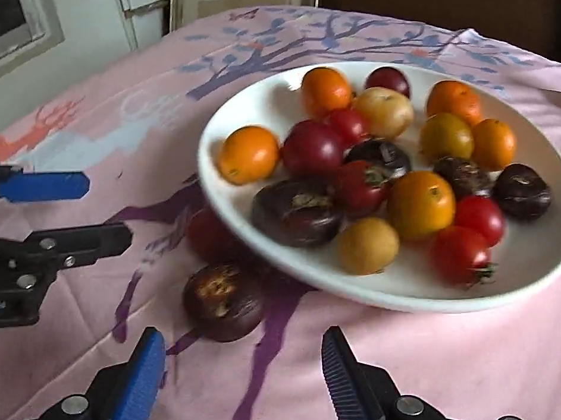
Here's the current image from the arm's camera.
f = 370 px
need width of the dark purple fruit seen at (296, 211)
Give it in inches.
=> 1.8 in
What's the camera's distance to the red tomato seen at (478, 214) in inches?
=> 6.4 in
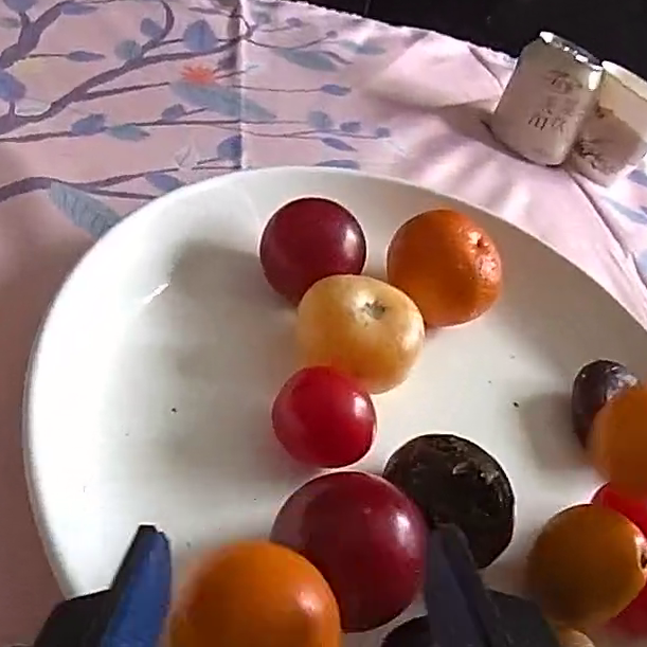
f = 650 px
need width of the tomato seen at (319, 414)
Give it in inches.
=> 1.2 in
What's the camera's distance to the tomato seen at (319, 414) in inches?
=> 7.3 in
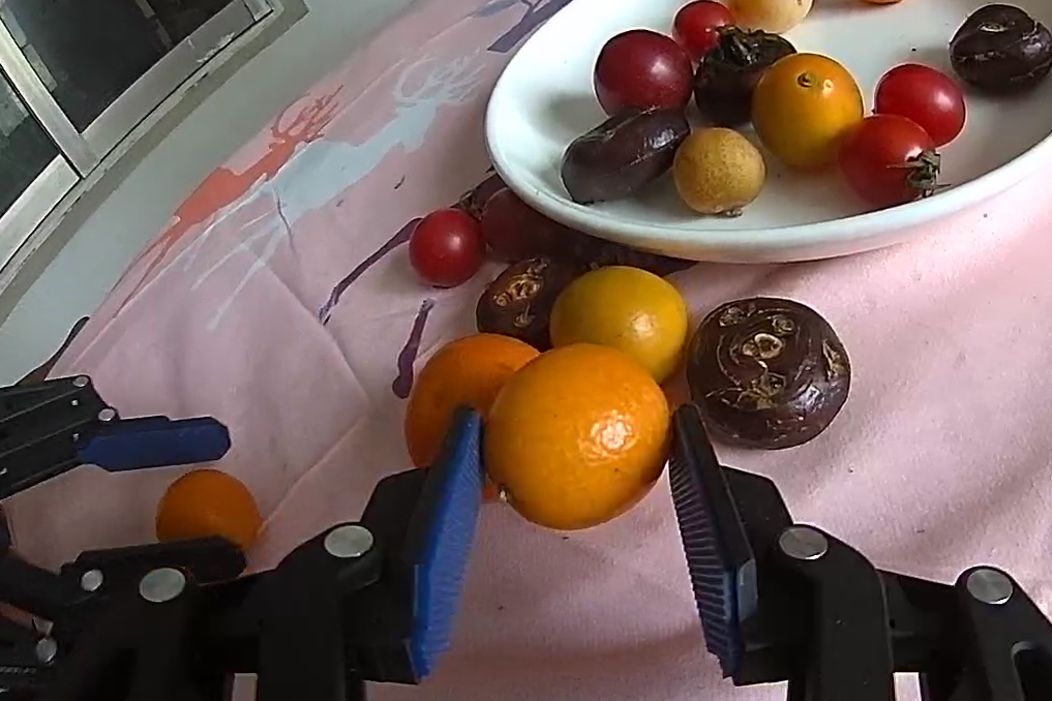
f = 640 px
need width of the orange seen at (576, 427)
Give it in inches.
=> 1.4 in
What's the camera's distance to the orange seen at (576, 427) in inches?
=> 4.2 in
